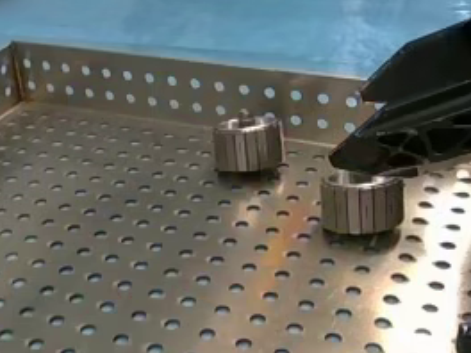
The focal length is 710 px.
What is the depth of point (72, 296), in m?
0.290
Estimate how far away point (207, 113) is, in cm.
40.1
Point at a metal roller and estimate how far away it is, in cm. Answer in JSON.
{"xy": [245, 141], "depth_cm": 34.3}
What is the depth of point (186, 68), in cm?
39.4
